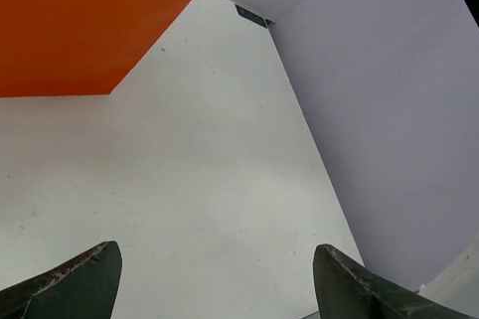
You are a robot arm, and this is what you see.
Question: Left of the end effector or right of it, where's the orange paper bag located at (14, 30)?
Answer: left

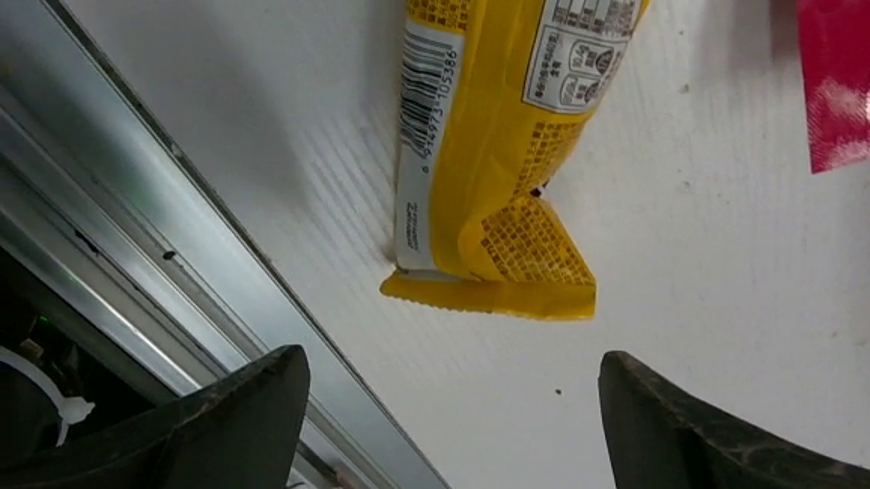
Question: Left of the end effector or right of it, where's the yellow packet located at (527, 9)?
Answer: right

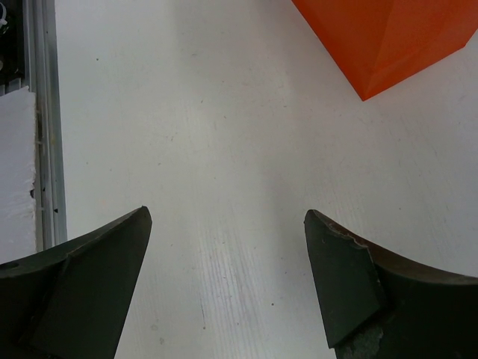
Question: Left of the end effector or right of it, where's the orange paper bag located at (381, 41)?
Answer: right

